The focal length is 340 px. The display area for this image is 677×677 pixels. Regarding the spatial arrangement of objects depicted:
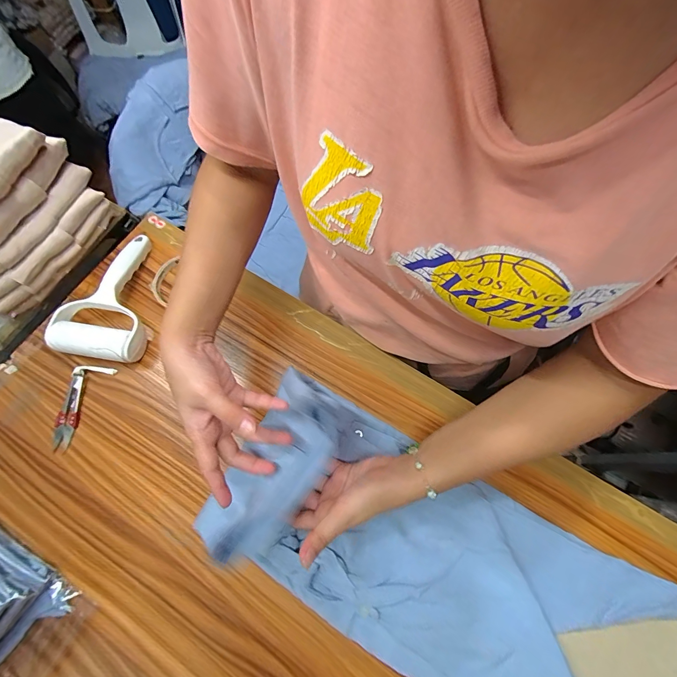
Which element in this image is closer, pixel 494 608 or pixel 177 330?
pixel 177 330

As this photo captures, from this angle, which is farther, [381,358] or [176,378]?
[381,358]

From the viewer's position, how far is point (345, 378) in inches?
17.52

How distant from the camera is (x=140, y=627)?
1.206ft

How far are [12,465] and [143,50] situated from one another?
1.670m

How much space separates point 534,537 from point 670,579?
14.1 centimetres

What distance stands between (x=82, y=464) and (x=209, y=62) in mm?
460

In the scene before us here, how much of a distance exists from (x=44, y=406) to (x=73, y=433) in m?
0.058

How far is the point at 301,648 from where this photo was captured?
36.2 centimetres

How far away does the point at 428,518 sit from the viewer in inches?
14.77

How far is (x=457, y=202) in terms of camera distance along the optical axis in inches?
7.07

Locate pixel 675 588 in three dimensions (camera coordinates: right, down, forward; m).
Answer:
(0.346, 0.256, 0.348)

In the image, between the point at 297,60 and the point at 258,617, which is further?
the point at 258,617

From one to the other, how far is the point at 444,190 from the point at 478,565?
1.232 feet

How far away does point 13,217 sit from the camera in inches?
15.84

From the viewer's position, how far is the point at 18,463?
1.372 feet

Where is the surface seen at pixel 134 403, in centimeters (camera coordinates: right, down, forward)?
(-26.7, 8.5, 44.4)

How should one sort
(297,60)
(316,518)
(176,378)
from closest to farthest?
(297,60)
(176,378)
(316,518)

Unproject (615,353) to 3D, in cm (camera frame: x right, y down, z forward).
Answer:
(20.3, 1.1, 24.8)

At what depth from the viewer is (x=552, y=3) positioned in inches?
5.13

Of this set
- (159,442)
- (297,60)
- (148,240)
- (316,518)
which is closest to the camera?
(297,60)

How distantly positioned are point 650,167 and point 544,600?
40.6 centimetres

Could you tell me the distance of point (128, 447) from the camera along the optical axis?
0.428 metres
